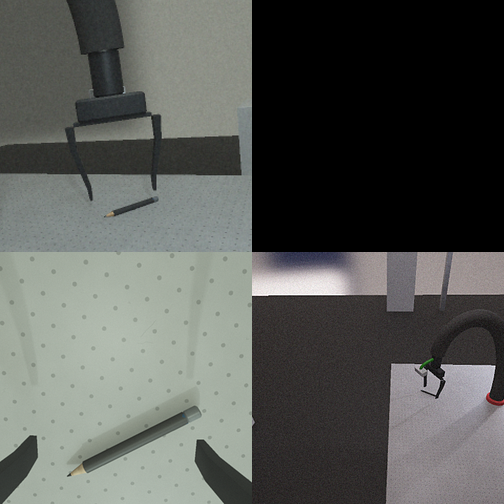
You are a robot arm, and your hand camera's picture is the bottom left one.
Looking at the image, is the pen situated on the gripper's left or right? right
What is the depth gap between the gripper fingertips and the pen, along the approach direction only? approximately 0.7 in
